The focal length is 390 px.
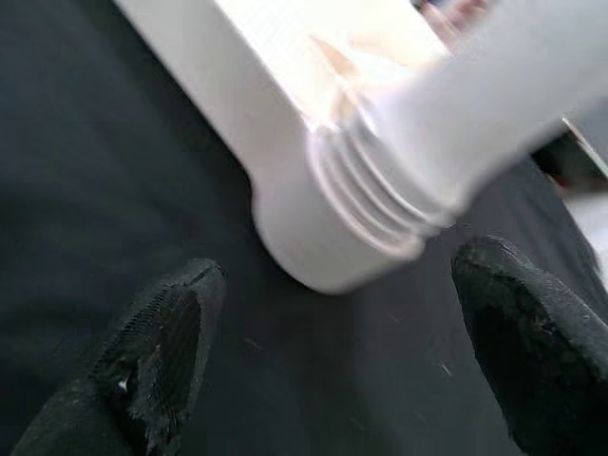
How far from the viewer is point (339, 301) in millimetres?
178

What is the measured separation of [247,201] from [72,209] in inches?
2.73

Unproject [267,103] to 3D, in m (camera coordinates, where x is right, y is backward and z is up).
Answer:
(-0.014, -0.149, 0.047)

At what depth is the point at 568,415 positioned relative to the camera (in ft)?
0.199

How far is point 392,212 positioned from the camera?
5.07 inches

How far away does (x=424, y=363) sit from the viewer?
0.196 metres

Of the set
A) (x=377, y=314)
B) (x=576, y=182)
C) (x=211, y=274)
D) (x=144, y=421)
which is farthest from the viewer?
(x=576, y=182)

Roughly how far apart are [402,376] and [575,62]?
0.466ft

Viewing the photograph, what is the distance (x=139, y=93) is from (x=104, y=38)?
0.029 meters

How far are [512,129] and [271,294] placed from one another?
10.2 centimetres

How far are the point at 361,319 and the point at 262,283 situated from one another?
0.056 meters

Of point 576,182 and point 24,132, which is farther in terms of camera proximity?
point 576,182

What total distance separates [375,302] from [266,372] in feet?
0.257

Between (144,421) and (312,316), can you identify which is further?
(312,316)

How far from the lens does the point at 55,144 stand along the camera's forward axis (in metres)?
0.128

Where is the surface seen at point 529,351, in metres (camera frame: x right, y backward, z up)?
(0.040, -0.068, -0.022)

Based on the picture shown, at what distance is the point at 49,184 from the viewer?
0.120 m

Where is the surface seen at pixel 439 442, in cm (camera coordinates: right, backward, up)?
(6.2, -17.6, -9.9)

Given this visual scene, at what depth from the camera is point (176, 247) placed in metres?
0.138

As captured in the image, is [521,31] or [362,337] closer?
[521,31]

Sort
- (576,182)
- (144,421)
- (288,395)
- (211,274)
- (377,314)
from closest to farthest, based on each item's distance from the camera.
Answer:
(144,421) → (211,274) → (288,395) → (377,314) → (576,182)

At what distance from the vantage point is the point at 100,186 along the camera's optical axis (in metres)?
0.131

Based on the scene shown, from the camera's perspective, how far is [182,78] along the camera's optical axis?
0.549 ft
